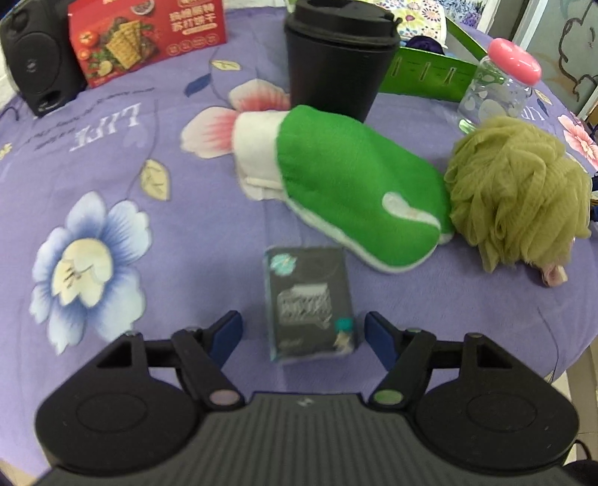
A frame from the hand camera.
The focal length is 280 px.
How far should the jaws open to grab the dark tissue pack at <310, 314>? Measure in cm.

Approximately 4.4 centimetres.

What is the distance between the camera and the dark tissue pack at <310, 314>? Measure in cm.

Approximately 14.2 centimetres.

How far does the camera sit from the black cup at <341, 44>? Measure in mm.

Approximately 139 millimetres.

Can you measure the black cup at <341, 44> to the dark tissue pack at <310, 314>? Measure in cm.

Approximately 16.3 centimetres.

